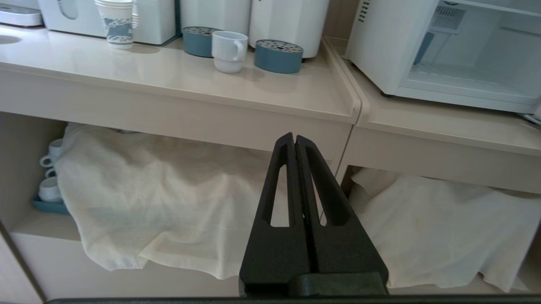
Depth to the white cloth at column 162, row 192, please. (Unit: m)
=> 0.768 meters.
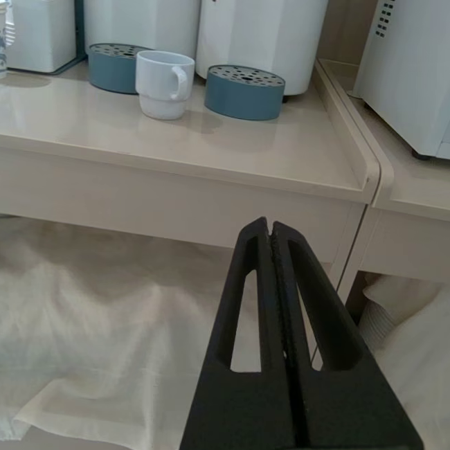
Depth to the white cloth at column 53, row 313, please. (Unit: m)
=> 0.768 meters.
